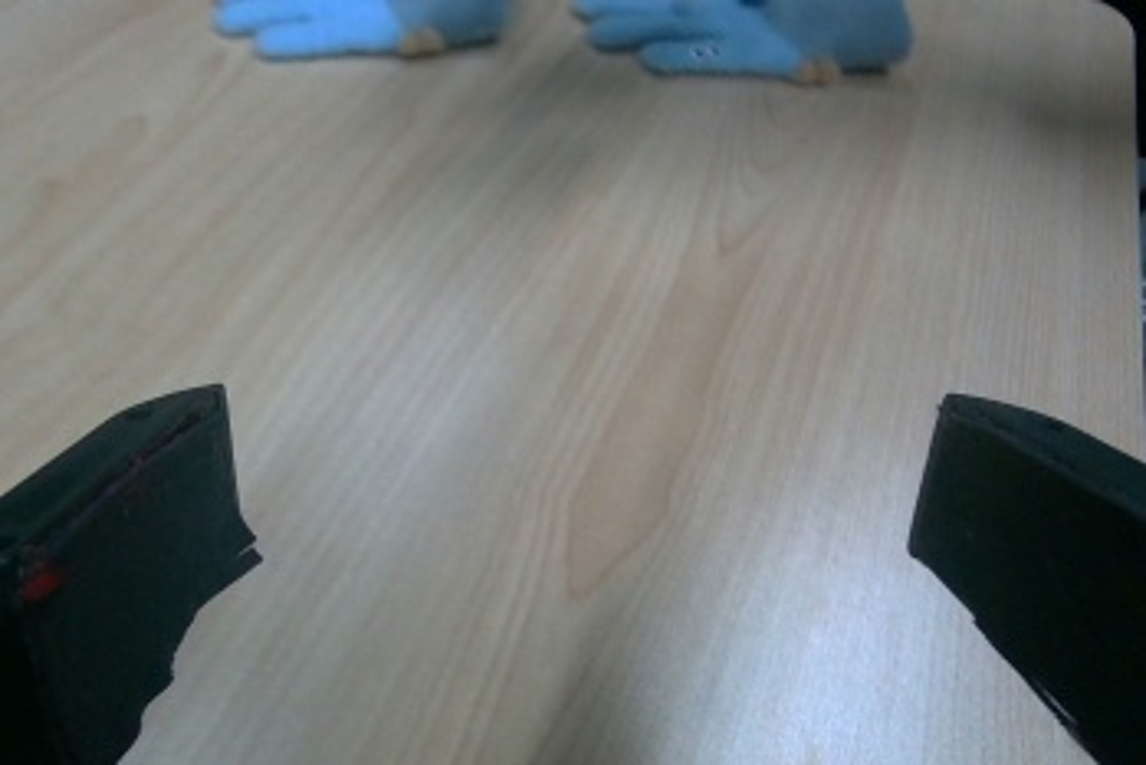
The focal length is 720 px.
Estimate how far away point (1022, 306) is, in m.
0.225
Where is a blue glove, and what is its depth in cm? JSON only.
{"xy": [796, 41], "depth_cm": 28.6}
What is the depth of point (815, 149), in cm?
26.7
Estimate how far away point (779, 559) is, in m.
0.176
